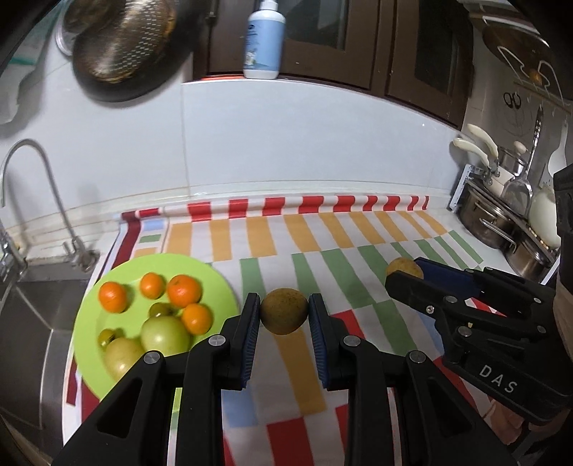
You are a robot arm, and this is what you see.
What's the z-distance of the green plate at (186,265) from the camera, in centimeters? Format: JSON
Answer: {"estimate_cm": 27.5}
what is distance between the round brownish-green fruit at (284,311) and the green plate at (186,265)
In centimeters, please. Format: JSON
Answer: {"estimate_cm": 21.2}
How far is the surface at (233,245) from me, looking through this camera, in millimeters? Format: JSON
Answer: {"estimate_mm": 341}
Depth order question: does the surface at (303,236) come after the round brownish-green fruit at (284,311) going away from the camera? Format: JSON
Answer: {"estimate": true}
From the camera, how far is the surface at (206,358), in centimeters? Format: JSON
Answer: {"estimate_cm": 6.7}
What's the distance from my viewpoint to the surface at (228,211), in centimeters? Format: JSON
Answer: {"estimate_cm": 38.9}
